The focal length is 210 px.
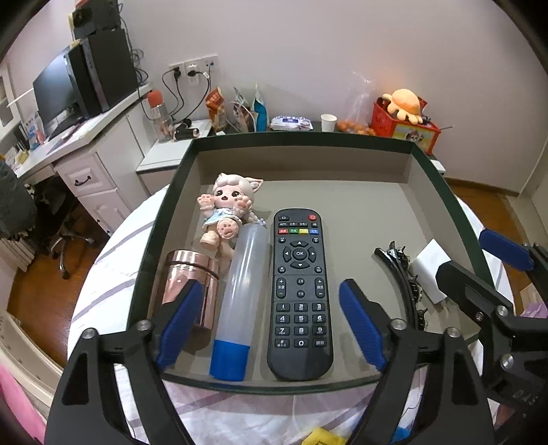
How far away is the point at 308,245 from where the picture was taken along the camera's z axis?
176mm

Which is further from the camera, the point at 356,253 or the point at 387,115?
the point at 387,115

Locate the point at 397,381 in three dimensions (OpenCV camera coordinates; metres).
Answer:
(0.039, 0.048, 0.041)

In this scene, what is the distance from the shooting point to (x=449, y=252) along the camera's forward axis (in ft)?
0.515

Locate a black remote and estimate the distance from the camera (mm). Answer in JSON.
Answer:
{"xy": [300, 291], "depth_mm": 149}

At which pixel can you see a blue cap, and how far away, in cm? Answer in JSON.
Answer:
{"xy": [230, 360], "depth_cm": 11.6}

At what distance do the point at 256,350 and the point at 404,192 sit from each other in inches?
9.71

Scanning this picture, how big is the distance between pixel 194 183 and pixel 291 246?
13.0cm

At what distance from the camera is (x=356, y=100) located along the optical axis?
80.3 centimetres

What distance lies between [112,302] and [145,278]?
0.089m

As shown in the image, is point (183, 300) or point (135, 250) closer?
point (183, 300)

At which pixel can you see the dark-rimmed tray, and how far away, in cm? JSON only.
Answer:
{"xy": [301, 139], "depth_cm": 22.2}

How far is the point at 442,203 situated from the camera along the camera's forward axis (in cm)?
17.0

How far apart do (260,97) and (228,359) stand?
1011mm

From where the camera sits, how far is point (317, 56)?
2.335 ft

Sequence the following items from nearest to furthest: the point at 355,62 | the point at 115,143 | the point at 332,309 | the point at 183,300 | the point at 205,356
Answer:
the point at 183,300 < the point at 205,356 < the point at 332,309 < the point at 115,143 < the point at 355,62

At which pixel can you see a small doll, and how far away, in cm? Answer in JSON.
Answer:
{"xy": [228, 212], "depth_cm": 16.7}

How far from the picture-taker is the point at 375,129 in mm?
903

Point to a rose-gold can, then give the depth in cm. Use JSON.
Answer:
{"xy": [186, 270], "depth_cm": 13.5}

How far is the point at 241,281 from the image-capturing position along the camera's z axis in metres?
0.152

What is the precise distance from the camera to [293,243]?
177 mm

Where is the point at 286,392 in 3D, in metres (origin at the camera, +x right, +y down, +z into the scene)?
(0.009, 0.085, 0.082)
